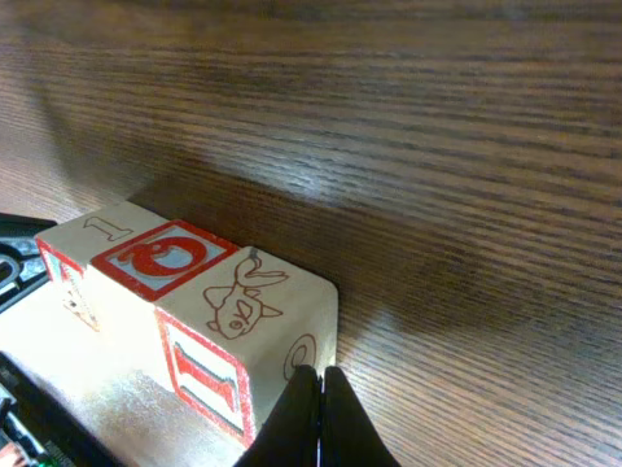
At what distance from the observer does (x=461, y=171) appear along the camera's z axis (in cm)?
7.0

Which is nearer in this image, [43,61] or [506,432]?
[506,432]

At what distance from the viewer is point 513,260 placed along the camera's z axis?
2.79 inches

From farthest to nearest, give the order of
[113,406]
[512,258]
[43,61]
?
1. [113,406]
2. [43,61]
3. [512,258]

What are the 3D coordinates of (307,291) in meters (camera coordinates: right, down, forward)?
(-0.001, 0.013, 0.095)

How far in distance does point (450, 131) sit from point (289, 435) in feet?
0.177

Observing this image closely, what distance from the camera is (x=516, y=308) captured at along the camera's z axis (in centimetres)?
7.4

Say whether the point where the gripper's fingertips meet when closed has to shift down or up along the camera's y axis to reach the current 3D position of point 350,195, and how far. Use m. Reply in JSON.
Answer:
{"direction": "up", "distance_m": 0.042}

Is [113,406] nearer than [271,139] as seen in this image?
No

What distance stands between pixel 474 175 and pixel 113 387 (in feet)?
0.832

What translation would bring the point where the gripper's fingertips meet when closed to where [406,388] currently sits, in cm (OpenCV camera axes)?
(2.2, 0.2, 0.5)

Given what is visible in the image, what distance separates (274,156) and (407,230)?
0.035 meters

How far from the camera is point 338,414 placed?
0.226 ft

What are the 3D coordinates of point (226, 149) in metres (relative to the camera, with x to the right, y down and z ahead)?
(-0.021, -0.021, 0.104)

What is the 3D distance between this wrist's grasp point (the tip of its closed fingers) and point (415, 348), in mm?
24

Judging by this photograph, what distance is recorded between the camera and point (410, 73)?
6.9cm

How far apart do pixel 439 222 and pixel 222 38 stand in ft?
0.196

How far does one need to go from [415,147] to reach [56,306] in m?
0.259

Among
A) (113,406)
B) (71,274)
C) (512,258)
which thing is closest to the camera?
(512,258)

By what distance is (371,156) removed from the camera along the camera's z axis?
0.262 ft

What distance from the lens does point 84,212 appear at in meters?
0.170

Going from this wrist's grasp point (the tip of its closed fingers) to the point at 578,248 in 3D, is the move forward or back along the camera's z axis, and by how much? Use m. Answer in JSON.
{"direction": "back", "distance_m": 0.031}

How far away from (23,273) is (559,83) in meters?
0.154

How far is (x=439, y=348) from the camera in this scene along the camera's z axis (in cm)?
8.8

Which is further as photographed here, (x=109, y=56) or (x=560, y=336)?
(x=109, y=56)

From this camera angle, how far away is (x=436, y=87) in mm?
67

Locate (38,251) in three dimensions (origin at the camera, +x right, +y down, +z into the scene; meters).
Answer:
(-0.088, 0.006, 0.137)
